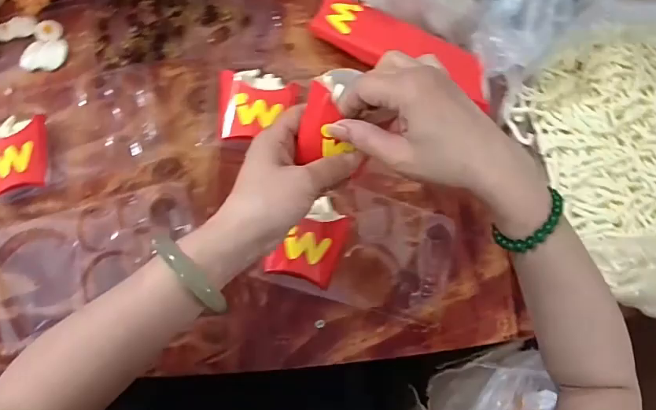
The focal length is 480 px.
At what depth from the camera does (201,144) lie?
17.86 inches

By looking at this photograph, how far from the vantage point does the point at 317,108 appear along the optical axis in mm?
352

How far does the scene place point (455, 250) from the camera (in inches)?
19.43

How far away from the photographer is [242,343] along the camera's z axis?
1.369ft

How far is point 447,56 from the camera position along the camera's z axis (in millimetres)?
546

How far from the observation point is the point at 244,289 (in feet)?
1.424

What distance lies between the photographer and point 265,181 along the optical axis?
1.055ft

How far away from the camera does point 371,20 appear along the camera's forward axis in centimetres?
52.8
